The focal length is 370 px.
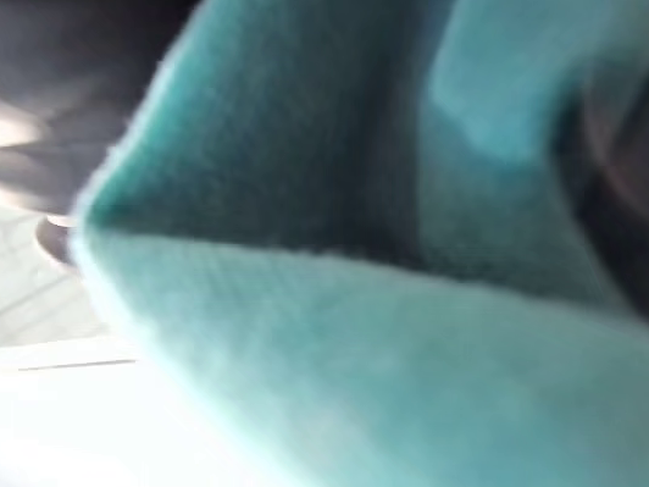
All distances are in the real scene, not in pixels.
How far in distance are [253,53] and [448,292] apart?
0.102 ft

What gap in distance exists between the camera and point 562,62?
4.7 centimetres

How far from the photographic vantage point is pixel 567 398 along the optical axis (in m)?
0.029

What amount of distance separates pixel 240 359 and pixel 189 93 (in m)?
0.025

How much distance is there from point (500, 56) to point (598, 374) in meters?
0.039

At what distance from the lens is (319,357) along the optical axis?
0.109ft

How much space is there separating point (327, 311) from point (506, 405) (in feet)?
0.056

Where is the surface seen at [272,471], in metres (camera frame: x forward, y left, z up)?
(0.030, 0.004, -0.018)

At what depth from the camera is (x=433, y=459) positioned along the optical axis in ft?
0.096

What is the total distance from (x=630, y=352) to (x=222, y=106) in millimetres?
44

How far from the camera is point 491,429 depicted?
0.030 m

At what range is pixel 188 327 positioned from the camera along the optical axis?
3.6 cm

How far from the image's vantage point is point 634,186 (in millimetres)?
52

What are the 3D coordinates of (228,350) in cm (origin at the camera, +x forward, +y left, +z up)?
(3.4, 0.9, -1.0)

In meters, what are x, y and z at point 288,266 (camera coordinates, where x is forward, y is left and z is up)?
(0.040, 0.004, -0.002)

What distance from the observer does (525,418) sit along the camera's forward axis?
30mm

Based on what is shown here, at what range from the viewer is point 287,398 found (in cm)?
3.2

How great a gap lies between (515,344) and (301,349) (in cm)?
1.9
